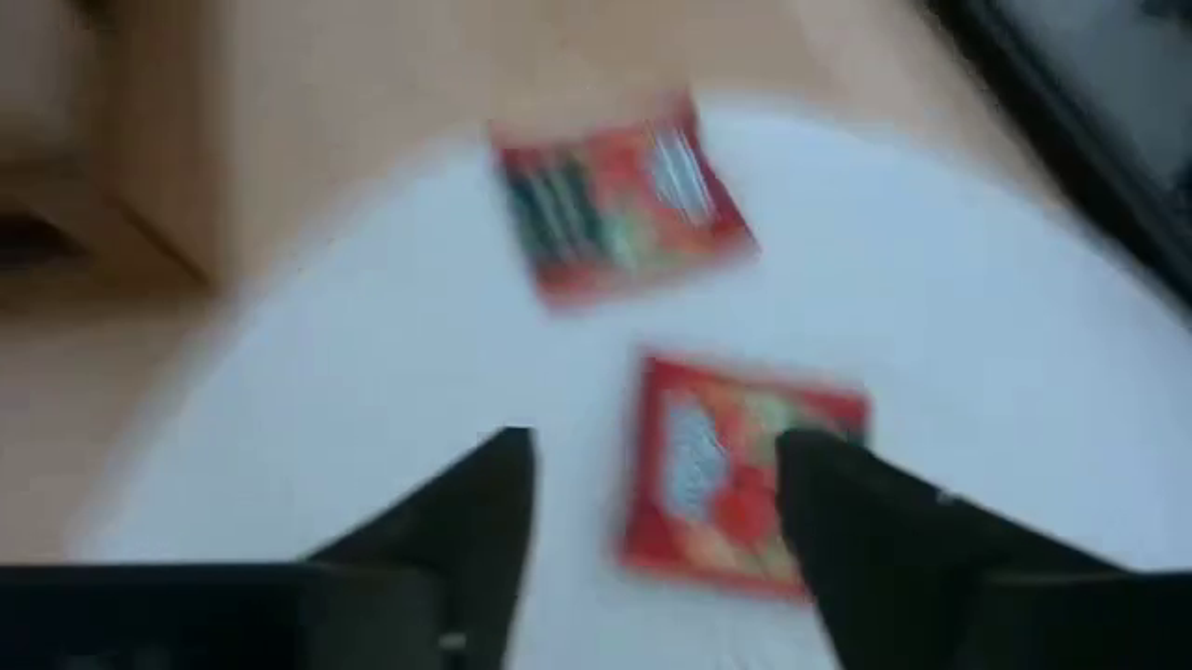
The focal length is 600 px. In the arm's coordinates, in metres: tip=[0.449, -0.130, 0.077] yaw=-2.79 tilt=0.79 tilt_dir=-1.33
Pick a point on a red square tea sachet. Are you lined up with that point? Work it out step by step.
Red square tea sachet: pixel (701, 533)
Spot straight below the gripper: (609, 504)
Offset right in the image: about 0.026 m
Offset up in the image: about -0.007 m
Image right, in the arm's axes = (cos(yaw), sin(yaw)) = (cos(-2.79), sin(-2.79)) = (-0.939, -0.344)
Image up, in the arm's axes = (-sin(yaw), cos(yaw)) = (0.344, -0.939)
Move = offset right * image right + offset up * image up = 0.026 * (-0.939, -0.344) + (-0.007) * (0.344, -0.939) = (-0.027, -0.002) m
Goal = tip + move = (0.449, -0.130) + (-0.027, -0.002) = (0.422, -0.132) m
Distance to move = sqrt((-0.027)^2 + (-0.002)^2) = 0.027 m
Lined up (within 0.02 m)? 0.027 >= 0.02, so no
